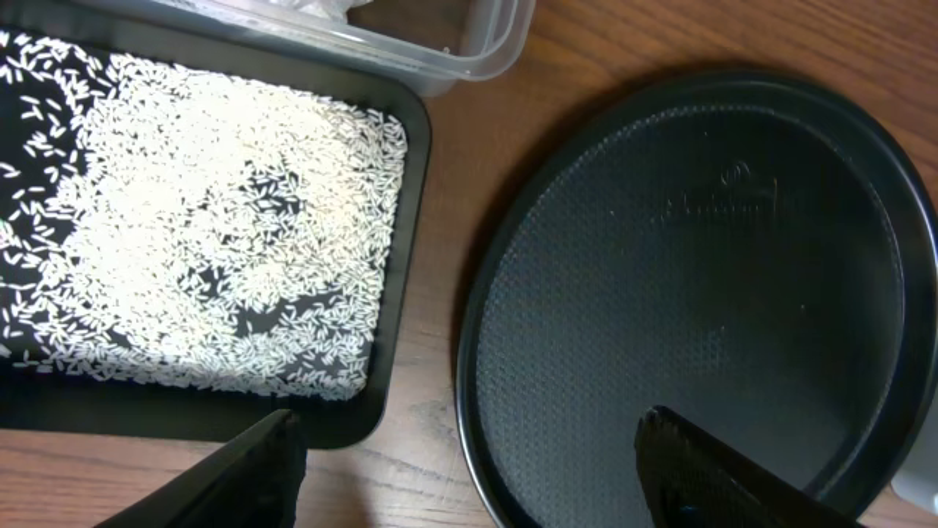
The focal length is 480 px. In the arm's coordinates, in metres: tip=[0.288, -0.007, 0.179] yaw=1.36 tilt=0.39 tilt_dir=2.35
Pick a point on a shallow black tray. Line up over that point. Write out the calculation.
Shallow black tray: pixel (47, 402)
Going straight down, the gripper lands at: (402, 283)
Error right in the image ~ -0.177 m
Error up in the image ~ -0.054 m
Image right, in the arm's axes = (cos(yaw), sin(yaw)) = (cos(1.36), sin(1.36)) = (0.209, 0.978)
Image up, in the arm's axes = (-sin(yaw), cos(yaw)) = (-0.978, 0.209)
Move = error right * image right + error up * image up = -0.177 * (0.209, 0.978) + (-0.054) * (-0.978, 0.209) = (0.016, -0.184) m
Target = tip + move = (0.288, -0.007) + (0.016, -0.184) = (0.304, -0.191) m
Length of the move = sqrt(0.016**2 + (-0.184)**2) = 0.185 m
Lined up already (within 0.02 m)? 0.185 >= 0.02, so no
